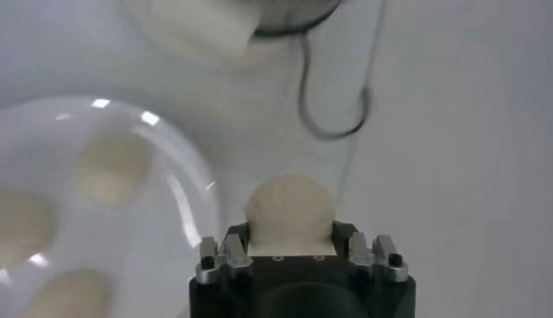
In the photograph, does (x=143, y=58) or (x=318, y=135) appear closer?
(x=143, y=58)

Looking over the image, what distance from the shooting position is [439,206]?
44.9cm

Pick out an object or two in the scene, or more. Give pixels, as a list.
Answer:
- black cord [330, 136]
- round cream bun [289, 209]

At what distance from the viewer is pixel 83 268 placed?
0.361m

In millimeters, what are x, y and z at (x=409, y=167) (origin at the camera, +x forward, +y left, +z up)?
(460, -208, -8)

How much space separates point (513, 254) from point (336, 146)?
0.325 m

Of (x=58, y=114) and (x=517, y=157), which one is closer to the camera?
(x=58, y=114)

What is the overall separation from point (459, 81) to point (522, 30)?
12.7cm

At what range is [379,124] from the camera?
1.583 ft

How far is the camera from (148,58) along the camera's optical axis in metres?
0.391

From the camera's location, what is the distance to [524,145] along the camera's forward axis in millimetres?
452

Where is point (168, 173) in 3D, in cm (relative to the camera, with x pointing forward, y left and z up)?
(40.1, 15.7, -1.5)

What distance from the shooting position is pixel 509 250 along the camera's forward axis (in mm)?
447

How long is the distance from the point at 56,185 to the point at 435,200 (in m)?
0.531

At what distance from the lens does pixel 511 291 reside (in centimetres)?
44.2

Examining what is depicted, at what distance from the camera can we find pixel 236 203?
1.459 ft

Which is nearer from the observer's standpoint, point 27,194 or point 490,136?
point 27,194

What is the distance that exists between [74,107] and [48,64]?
0.197 ft
